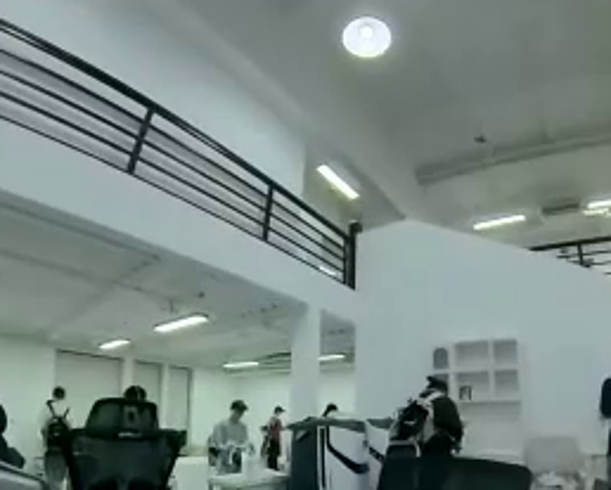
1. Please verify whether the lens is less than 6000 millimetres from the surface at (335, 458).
yes
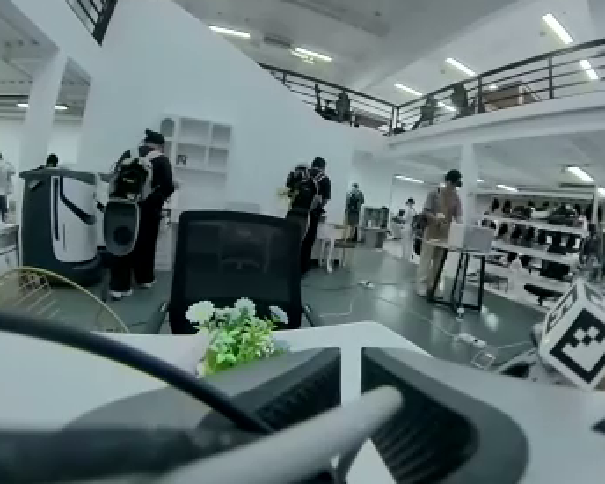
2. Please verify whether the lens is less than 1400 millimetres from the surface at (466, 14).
no
